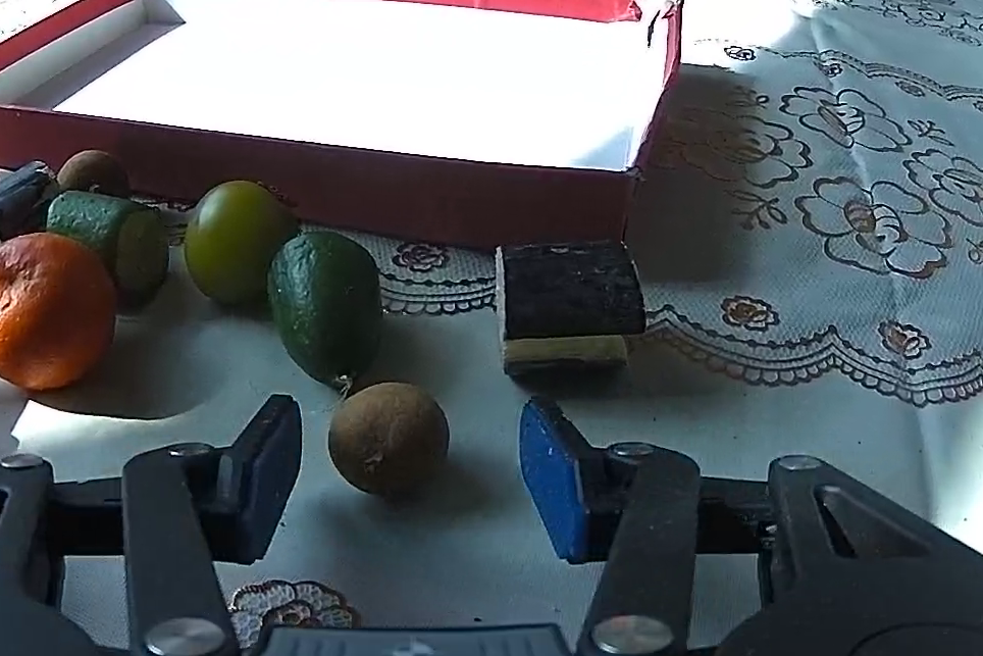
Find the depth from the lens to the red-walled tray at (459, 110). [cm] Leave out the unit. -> 32.4
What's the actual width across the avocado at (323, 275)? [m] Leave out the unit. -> 0.029
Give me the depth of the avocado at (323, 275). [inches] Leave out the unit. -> 7.7
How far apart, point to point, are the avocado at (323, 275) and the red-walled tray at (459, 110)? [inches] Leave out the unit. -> 5.9
